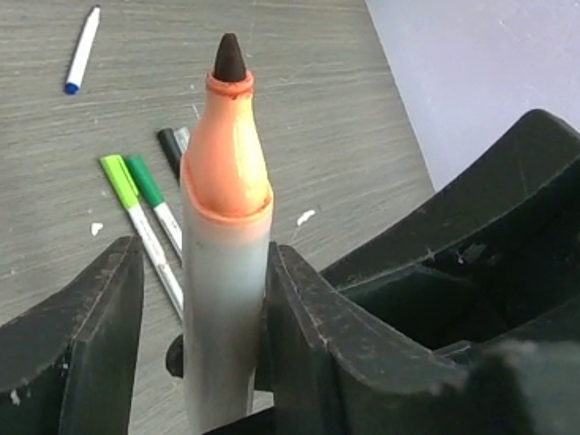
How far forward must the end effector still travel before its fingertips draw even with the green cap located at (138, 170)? 218 mm
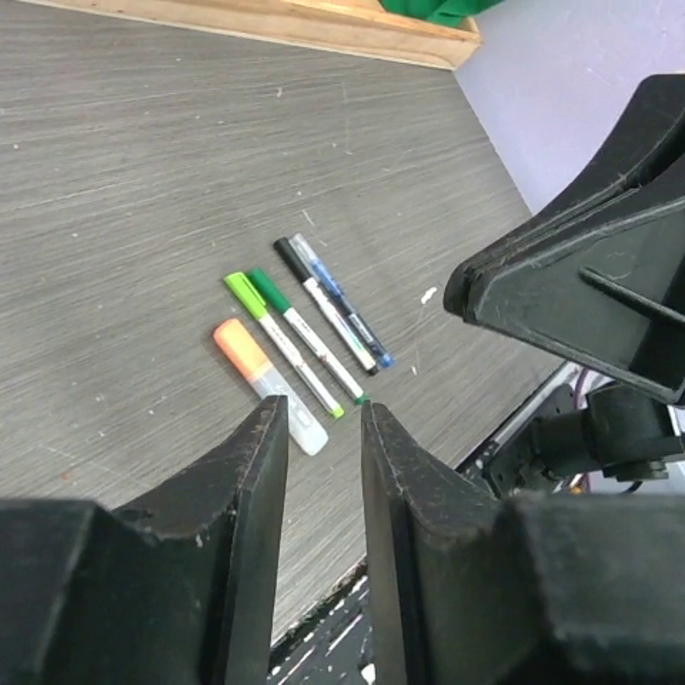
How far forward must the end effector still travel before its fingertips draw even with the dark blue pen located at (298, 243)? 292 mm
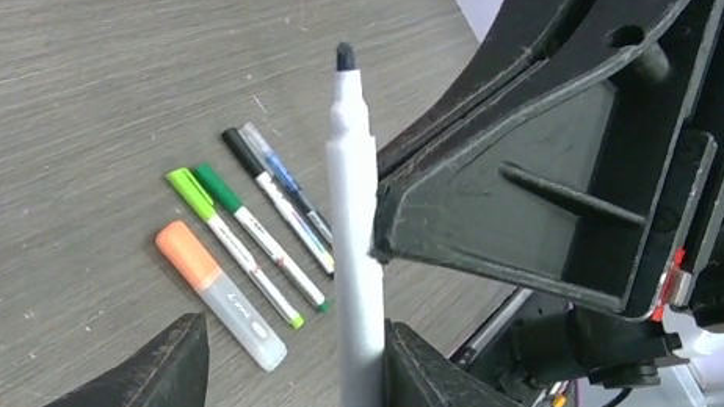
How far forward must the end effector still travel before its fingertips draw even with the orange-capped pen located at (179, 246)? 174 mm
